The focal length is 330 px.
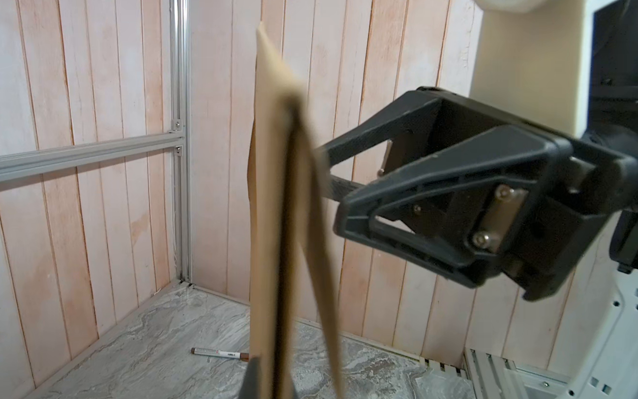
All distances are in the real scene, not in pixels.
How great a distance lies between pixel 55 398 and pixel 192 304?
313 millimetres

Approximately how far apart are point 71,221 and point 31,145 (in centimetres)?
15.0

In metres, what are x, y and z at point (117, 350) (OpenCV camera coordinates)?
(-0.405, 0.283, 0.608)

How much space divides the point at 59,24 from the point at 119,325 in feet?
1.878

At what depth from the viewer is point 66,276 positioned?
55.3cm

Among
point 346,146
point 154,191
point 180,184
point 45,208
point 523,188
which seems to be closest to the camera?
point 523,188

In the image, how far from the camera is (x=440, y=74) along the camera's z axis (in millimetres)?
672

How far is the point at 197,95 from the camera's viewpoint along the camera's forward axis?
774 millimetres

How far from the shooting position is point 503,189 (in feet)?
0.431

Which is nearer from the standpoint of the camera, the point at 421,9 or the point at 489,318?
the point at 421,9

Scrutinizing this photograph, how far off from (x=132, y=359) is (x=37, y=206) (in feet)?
1.055

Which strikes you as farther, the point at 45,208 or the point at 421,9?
the point at 421,9

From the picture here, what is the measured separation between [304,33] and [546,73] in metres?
0.642

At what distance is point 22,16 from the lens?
0.424 metres

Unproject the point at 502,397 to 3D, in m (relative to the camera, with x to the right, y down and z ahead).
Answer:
(0.326, 0.336, 0.675)

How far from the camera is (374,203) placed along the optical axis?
5.07 inches

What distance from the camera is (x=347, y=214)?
4.93 inches

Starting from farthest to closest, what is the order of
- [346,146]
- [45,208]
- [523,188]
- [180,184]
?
[180,184], [45,208], [346,146], [523,188]

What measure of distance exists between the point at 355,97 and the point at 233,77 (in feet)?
0.960

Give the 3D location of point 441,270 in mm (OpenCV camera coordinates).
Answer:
(48, 27, 143)

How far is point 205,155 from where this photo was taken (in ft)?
2.653

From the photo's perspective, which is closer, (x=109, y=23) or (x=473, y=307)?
(x=109, y=23)

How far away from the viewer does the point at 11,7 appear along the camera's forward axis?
0.408m
